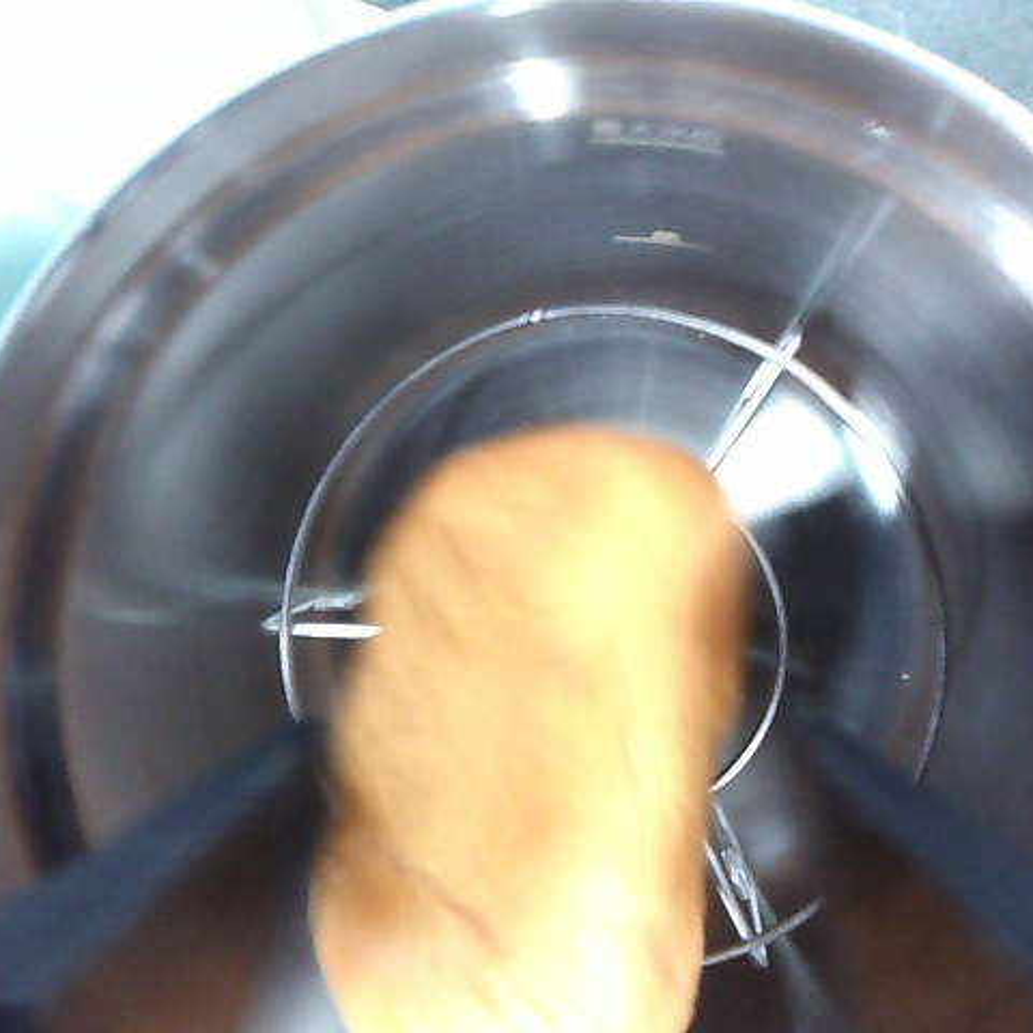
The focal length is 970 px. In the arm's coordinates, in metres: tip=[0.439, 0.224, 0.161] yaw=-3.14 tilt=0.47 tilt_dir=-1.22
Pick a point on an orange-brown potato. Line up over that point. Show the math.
Orange-brown potato: at (534, 713)
Spot straight below the gripper: (559, 746)
Gap right in the image ≈ 0.000 m
Gap up in the image ≈ 0.006 m
Image right, in the arm's axes = (cos(yaw), sin(yaw)) = (cos(-3.14), sin(-3.14)) = (-1.000, -0.002)
Image up, in the arm's axes = (-sin(yaw), cos(yaw)) = (0.002, -1.000)
Move = gap right × image right + gap up × image up = 0.000 × (-1.000, -0.002) + 0.006 × (0.002, -1.000) = (0.000, -0.006) m
Goal = tip + move = (0.439, 0.224) + (0.000, -0.006) = (0.439, 0.218) m
Distance to move = √(0.000² + (-0.006)²) = 0.006 m
Lined up before moving (within 0.02 m)? 0.006 < 0.02, so yes
